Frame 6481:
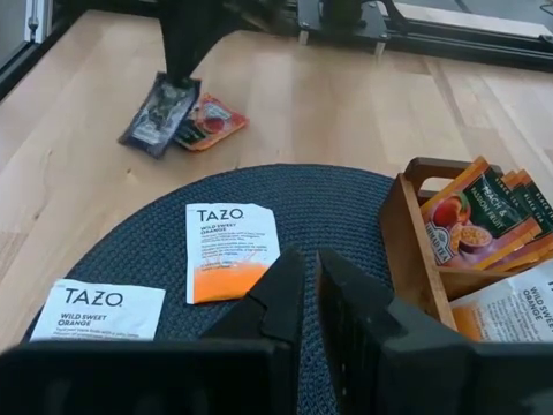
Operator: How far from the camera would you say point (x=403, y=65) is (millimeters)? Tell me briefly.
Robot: From the lens, point (x=403, y=65) is about 502 mm away.
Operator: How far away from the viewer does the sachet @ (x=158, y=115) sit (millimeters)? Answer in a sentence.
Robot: The estimated depth of the sachet @ (x=158, y=115) from the camera is 331 mm.
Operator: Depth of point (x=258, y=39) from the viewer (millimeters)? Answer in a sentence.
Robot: The distance from the camera to point (x=258, y=39) comes out to 499 mm.
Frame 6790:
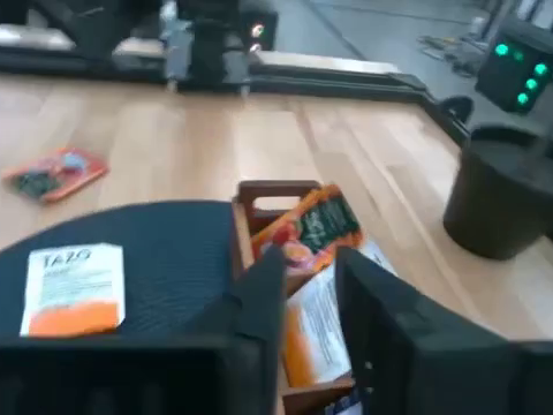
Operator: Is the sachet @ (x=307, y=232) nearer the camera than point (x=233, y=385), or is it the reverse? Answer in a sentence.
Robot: Of point (x=233, y=385) and the sachet @ (x=307, y=232), the one nearer the lens is point (x=233, y=385).
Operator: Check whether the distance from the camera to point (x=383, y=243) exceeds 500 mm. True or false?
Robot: false
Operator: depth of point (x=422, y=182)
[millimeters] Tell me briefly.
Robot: The camera sees point (x=422, y=182) at a depth of 464 mm.
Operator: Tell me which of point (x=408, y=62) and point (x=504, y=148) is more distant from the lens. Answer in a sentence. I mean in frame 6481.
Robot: Between point (x=408, y=62) and point (x=504, y=148), the more distant from the lens is point (x=408, y=62).
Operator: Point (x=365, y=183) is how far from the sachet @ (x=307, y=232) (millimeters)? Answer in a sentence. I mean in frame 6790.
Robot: The sachet @ (x=307, y=232) and point (x=365, y=183) sit about 183 mm from each other.
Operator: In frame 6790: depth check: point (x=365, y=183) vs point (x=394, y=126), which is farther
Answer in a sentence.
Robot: Measured from the camera, the farther of point (x=365, y=183) and point (x=394, y=126) is point (x=394, y=126).
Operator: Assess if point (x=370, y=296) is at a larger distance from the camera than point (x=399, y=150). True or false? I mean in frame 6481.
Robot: false
